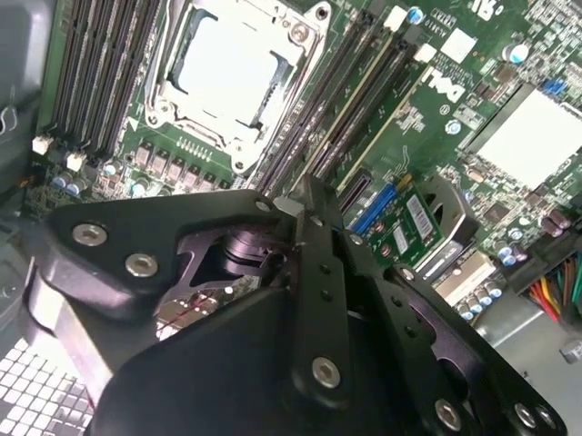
From the lens, the point at <72, 321> is about 6.8 centimetres away.
Measured from the camera, the point at <534, 183> is 20.2 centimetres away.
The processor socket at <232, 76> sits 18.6 centimetres from the camera.
Seen from the camera, the point at <118, 142> lies further off than the point at <391, 59> by about 3.9 centimetres.
The point at <178, 63> sits 18.6 centimetres from the camera.
The real-world distance between the processor socket at <232, 76> and the point at <379, 107> is approximately 7.8 centimetres.
Straight-line distance, the point at <72, 321> to the point at <534, 183>: 22.8 centimetres.
In this image, the point at <206, 169> is behind the point at <379, 107> by roughly 3.5 centimetres.
